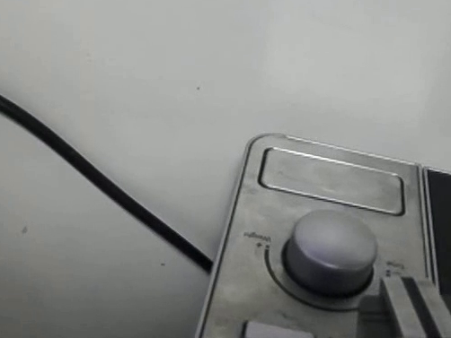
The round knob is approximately three centimetres in width.
